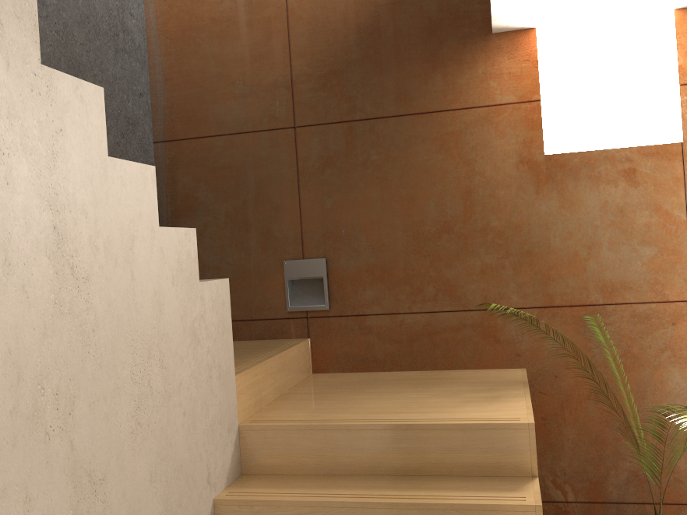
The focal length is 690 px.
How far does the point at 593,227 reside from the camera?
3189 millimetres

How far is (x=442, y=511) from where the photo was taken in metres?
2.13

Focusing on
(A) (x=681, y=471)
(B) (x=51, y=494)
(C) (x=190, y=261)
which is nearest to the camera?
(B) (x=51, y=494)

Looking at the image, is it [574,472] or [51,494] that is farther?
[574,472]

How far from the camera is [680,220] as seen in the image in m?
3.10

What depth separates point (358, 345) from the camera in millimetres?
3457

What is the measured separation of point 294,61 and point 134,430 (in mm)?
2223

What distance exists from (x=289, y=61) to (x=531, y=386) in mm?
2000

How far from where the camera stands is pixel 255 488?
2.38 metres

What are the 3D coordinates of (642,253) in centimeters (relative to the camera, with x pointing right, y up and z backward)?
(136, 2, -314)

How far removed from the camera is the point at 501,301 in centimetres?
329

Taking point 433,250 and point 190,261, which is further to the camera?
point 433,250

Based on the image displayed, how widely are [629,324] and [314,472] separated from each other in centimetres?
164

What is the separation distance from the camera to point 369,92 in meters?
3.41

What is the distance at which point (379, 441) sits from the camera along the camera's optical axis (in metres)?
2.42

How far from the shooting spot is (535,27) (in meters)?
3.22

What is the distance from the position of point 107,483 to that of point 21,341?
48 centimetres

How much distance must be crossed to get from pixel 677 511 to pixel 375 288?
67.0 inches

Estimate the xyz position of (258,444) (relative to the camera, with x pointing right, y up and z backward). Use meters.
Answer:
(-0.31, -0.68, -2.53)

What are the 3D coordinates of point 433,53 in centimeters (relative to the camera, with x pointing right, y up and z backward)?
(44, 99, -334)

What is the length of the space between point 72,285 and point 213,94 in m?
2.18

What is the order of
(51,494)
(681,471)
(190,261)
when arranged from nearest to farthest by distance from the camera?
(51,494), (190,261), (681,471)
